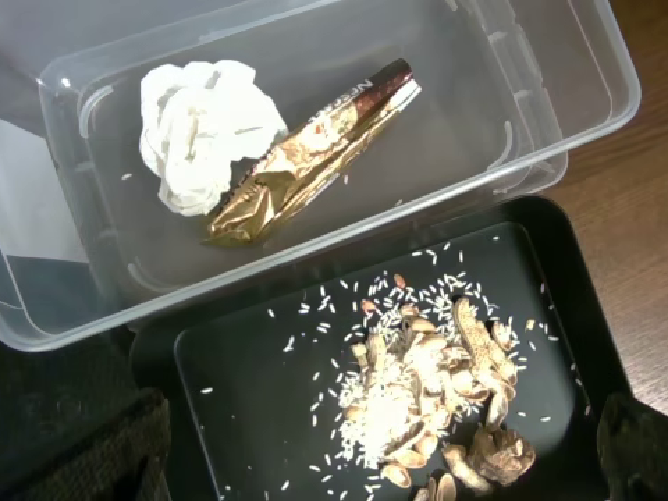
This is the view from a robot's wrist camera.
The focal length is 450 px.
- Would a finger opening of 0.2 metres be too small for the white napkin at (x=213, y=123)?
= no
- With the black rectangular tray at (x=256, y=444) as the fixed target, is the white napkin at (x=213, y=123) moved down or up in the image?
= down
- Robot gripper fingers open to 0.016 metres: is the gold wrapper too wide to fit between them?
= yes
